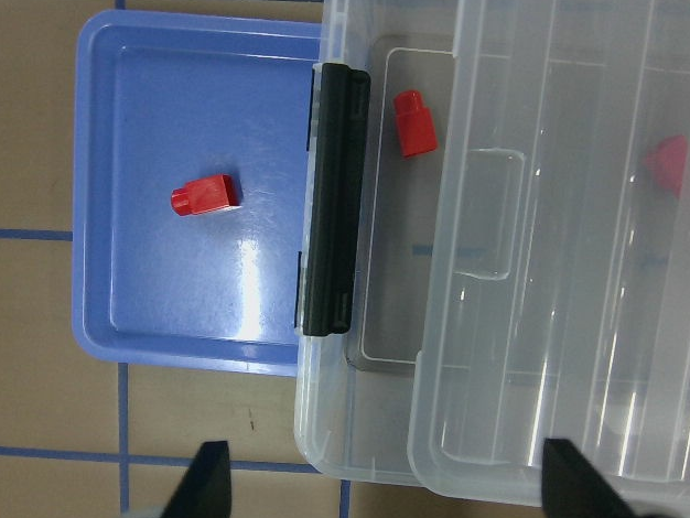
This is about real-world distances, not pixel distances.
What distance separates point (122, 269) from point (117, 281)?
0.014 m.
What distance separates point (192, 133) from point (173, 276)?
0.142 m.
What distance separates point (117, 289) from point (256, 338)?
0.150 m.
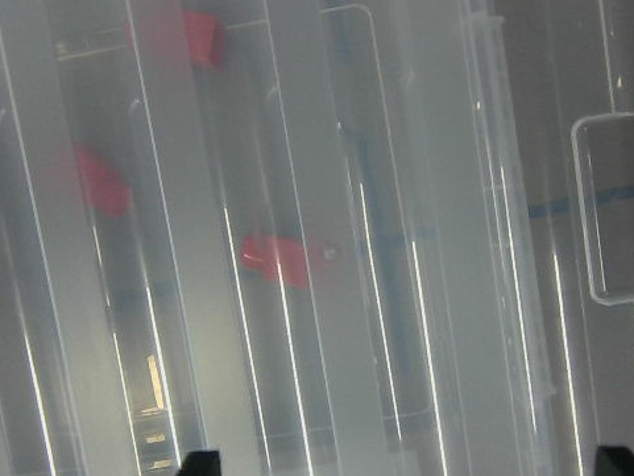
What distance separates point (595, 216) from point (621, 129)?
0.066 m.
What distance separates point (597, 121) from point (616, 265)?
0.108 m.
What distance separates point (591, 162) from point (547, 58)?
0.083 m.
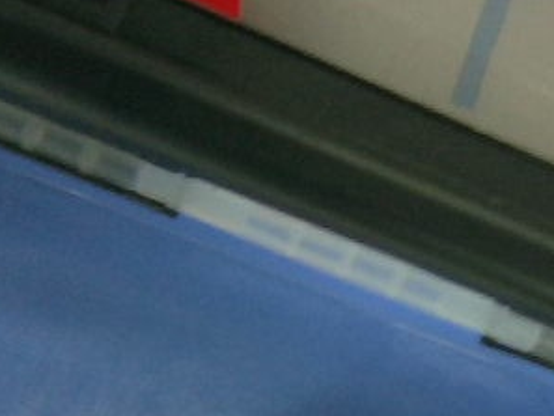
What distance separates point (310, 411) from point (200, 267)?
0.069 m.
What distance separates point (416, 260) from point (43, 10)?
0.081 m.
What distance separates point (405, 12) from point (103, 73)?
0.204 m.
